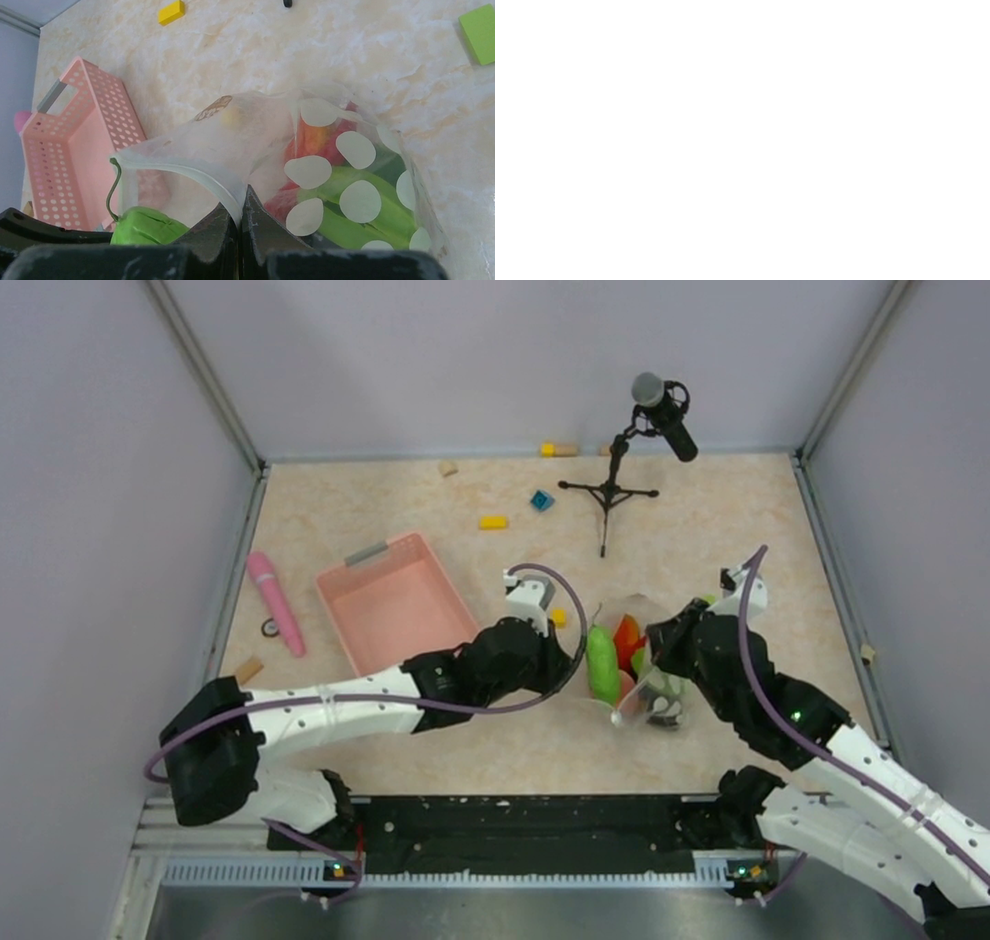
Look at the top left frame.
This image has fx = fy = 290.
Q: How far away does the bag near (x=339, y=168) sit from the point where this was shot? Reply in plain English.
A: 0.215m or so.
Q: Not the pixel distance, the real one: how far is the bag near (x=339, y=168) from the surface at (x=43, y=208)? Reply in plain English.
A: About 0.490m apart.
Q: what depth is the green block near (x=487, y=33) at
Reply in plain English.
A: Looks like 0.258m.
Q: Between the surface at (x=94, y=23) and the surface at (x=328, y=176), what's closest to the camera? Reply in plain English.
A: The surface at (x=328, y=176) is closest.
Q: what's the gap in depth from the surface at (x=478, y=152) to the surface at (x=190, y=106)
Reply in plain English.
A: Something like 0.190m.
